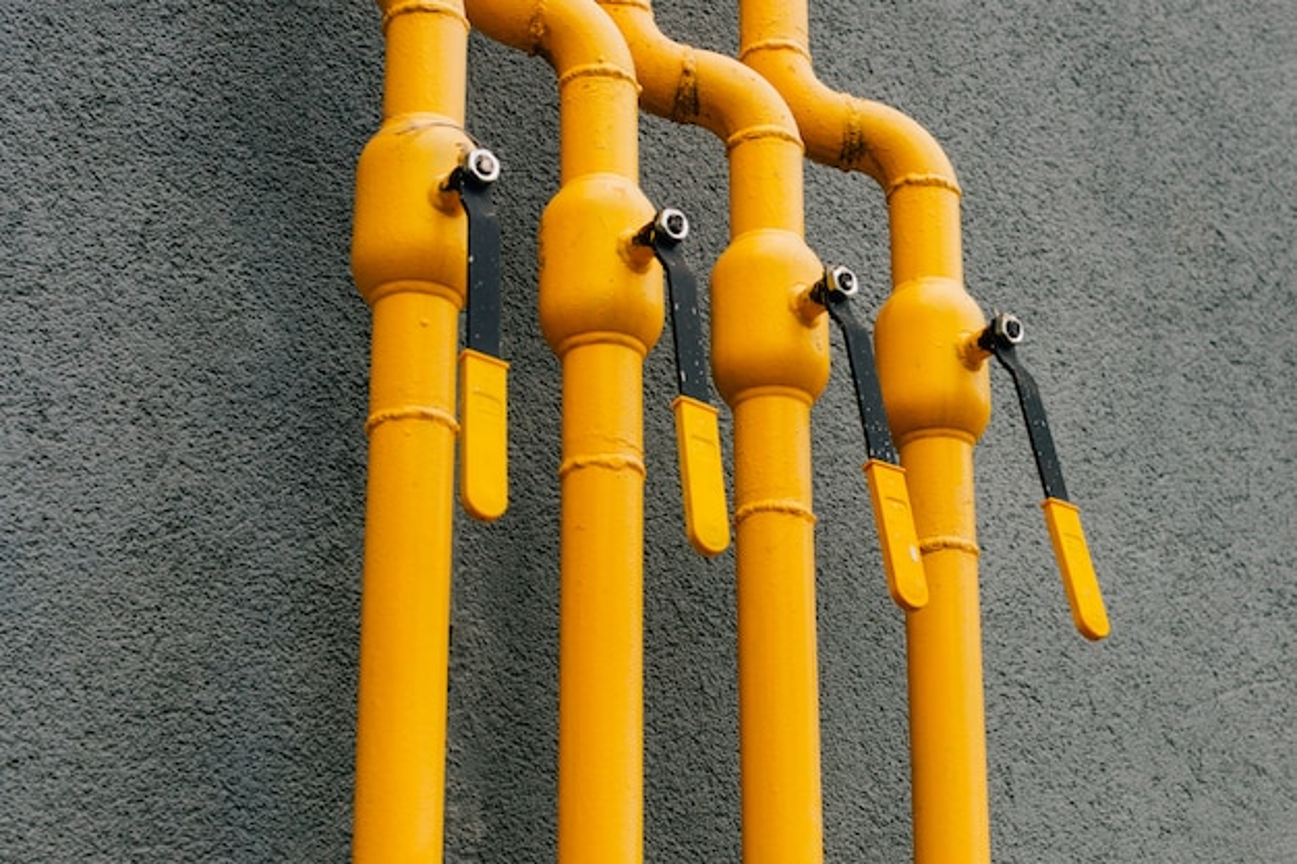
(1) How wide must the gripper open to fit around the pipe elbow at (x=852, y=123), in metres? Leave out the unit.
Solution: 0.06
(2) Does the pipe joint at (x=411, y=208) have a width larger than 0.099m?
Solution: Nope.
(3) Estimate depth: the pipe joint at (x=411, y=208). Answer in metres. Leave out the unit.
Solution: 1.76
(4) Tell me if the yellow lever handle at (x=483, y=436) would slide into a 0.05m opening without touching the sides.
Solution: Yep.
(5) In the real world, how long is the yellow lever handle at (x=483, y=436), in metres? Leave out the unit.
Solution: 0.10
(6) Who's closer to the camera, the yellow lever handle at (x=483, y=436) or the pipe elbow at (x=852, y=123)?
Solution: yellow lever handle
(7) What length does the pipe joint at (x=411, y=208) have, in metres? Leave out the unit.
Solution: 0.11
